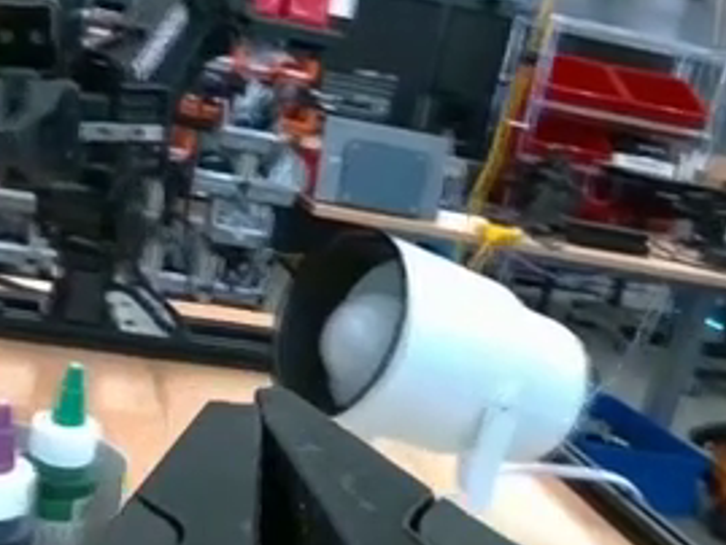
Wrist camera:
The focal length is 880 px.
If I'm looking through this camera, how far away is the spot at pixel (x=44, y=306)? Answer in meters.
0.72 metres
What's the difference between how far the spot at pixel (x=611, y=325) is and how far the spot at pixel (x=260, y=206) is from the camera? Answer in meters.
1.84 metres
The spot at pixel (x=619, y=12) or the spot at pixel (x=473, y=295), farther from camera?
the spot at pixel (x=619, y=12)
What's the camera depth reading for the spot at pixel (x=430, y=473)? Answer in meters.
0.65 metres
What is the true 3D distance from the spot at pixel (x=454, y=4) to the spot at pixel (x=260, y=206)? Answer in meters.
3.09 metres
Range to the spot at pixel (x=454, y=4)? Answer in meters.
5.00 metres
